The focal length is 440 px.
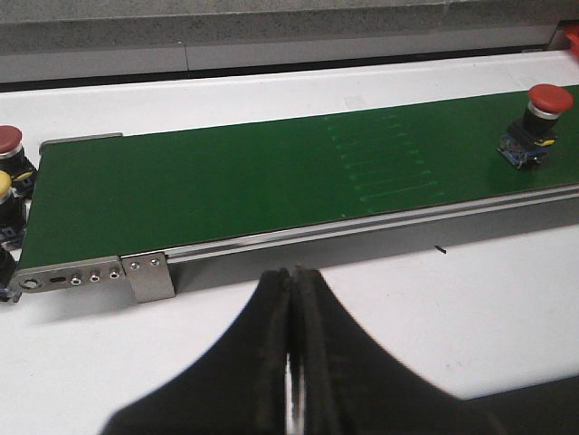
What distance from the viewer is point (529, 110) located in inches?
16.23

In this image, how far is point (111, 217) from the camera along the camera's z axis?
1.242 ft

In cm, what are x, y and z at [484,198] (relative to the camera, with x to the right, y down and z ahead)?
(17.8, 0.1, 41.0)

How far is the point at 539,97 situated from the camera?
0.403 m

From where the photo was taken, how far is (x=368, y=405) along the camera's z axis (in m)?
0.063

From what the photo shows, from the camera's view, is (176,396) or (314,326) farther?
(314,326)

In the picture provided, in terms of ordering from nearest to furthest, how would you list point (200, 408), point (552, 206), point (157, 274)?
point (200, 408)
point (157, 274)
point (552, 206)

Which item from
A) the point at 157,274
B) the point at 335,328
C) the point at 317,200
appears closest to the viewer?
the point at 335,328

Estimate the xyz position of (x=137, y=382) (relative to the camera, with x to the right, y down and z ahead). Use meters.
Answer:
(-0.121, 0.147, 0.354)

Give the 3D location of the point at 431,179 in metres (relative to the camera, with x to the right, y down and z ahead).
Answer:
(0.134, -0.017, 0.423)

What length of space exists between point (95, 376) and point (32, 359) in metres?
0.056

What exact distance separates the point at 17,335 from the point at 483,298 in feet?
1.351

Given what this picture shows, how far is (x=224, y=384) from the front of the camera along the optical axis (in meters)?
0.067

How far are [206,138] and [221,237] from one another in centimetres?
13.0

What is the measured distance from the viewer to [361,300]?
41.1cm

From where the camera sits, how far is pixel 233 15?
58.4cm

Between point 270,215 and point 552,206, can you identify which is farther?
point 552,206

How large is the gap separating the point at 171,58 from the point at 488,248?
47.0cm

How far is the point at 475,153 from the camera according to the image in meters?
0.451

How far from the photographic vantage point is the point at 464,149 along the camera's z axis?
1.489ft

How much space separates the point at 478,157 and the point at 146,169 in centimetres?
32.6

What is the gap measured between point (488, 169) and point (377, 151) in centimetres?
10.7

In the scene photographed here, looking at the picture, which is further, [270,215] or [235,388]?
[270,215]
